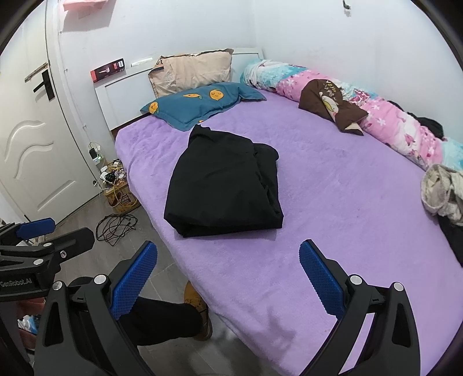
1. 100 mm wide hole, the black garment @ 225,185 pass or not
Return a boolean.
False
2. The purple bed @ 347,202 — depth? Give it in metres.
0.405 m
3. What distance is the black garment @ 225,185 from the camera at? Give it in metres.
0.372 m
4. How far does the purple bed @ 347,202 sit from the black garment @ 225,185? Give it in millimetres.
330 mm
